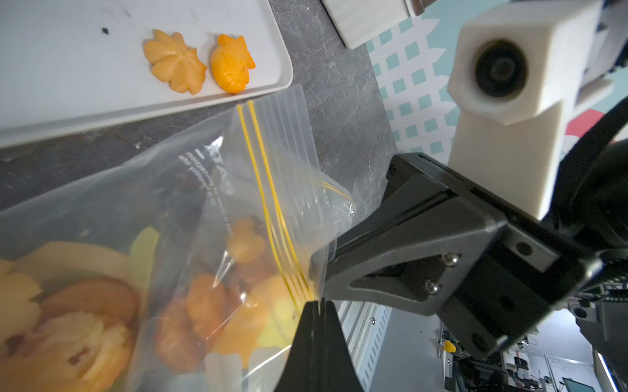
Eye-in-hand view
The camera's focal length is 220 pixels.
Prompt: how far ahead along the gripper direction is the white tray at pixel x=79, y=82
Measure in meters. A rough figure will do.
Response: 0.08

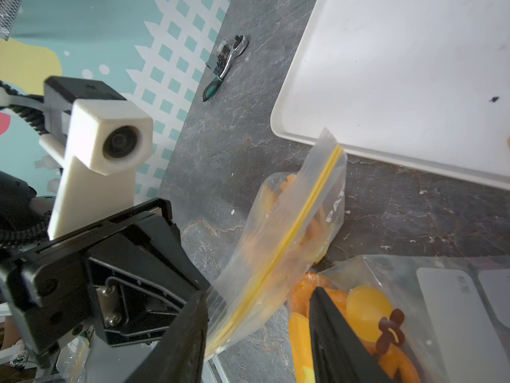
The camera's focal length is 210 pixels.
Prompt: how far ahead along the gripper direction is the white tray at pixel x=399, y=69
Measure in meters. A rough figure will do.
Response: 0.16

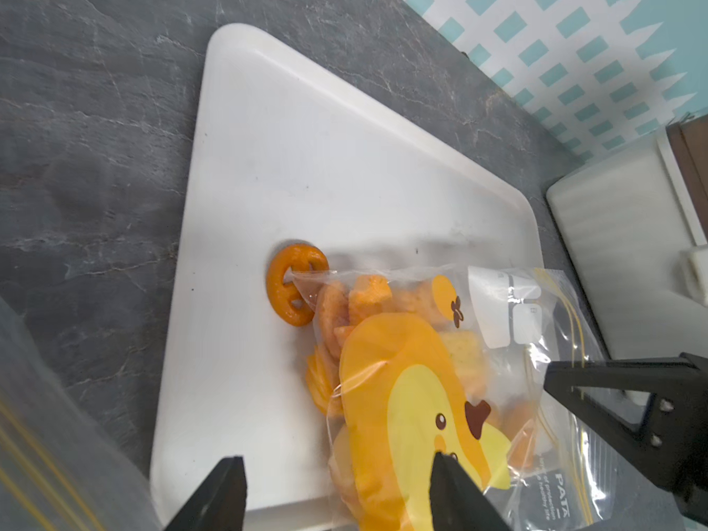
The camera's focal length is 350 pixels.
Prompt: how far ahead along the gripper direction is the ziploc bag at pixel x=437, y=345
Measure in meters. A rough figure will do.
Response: 0.09

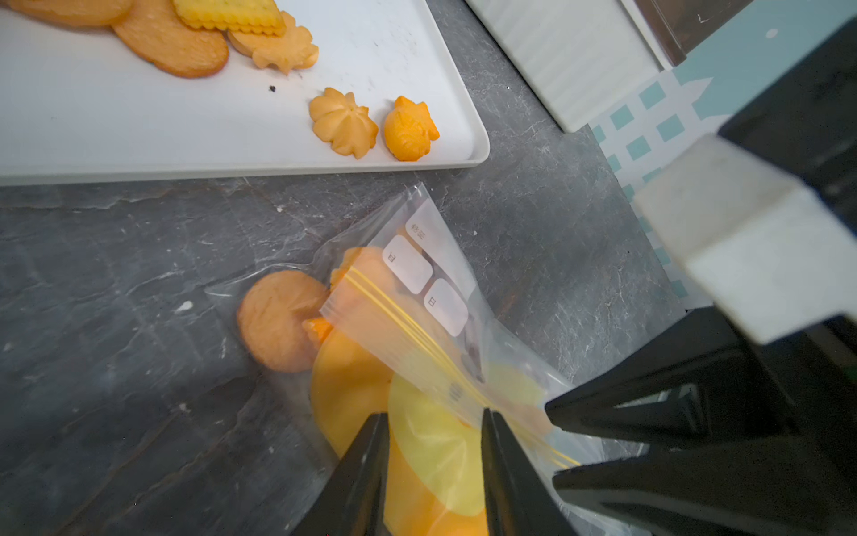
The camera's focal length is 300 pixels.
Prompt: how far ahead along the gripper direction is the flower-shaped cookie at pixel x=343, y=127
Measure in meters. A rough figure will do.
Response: 0.13

